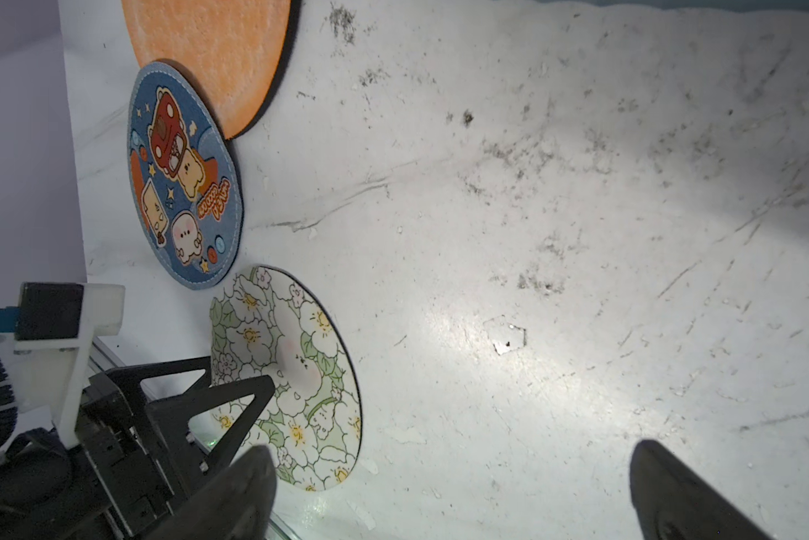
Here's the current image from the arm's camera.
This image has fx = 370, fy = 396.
* **the sheep-print coaster at pixel (x=276, y=338) offset from gripper (L/R):** 0.142 m to the left
